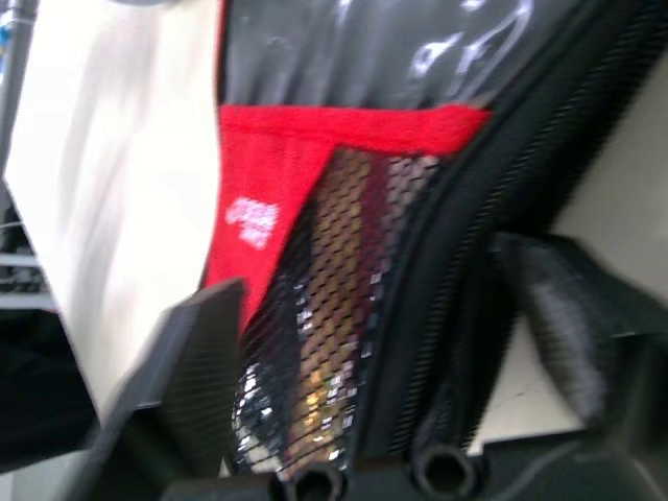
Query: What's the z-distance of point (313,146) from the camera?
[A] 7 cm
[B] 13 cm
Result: B
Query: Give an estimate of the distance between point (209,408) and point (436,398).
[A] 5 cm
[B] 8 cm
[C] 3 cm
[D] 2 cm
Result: A
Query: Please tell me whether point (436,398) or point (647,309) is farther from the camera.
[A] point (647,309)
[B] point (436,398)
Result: B
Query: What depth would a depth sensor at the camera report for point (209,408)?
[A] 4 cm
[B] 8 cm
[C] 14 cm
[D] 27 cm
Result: B
